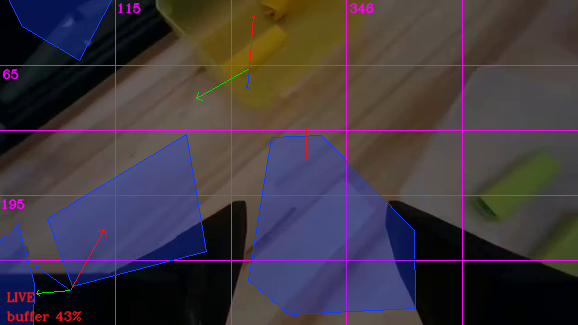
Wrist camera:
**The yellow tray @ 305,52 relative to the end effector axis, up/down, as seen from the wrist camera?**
up 6.1 cm

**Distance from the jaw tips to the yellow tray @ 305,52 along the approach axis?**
23.2 cm

